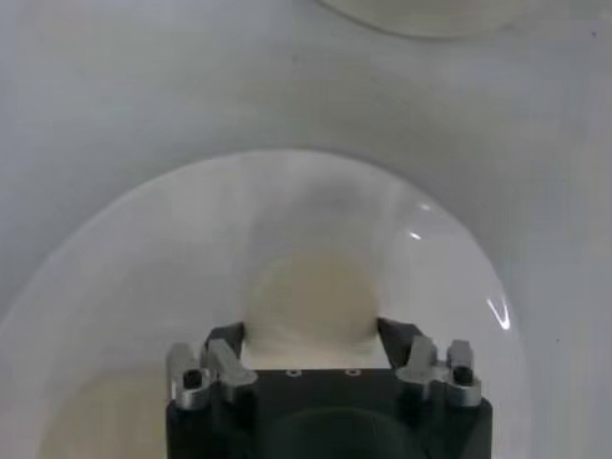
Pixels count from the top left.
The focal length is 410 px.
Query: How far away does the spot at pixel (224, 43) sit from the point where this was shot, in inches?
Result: 9.5 inches
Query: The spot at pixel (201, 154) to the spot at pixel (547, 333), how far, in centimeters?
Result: 27.8 centimeters
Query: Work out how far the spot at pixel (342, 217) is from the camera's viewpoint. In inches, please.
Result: 9.6 inches
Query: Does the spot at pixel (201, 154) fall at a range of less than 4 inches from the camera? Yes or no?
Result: no
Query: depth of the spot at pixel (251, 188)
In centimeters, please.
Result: 23.0 centimeters
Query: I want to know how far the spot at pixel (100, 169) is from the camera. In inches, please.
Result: 8.9 inches
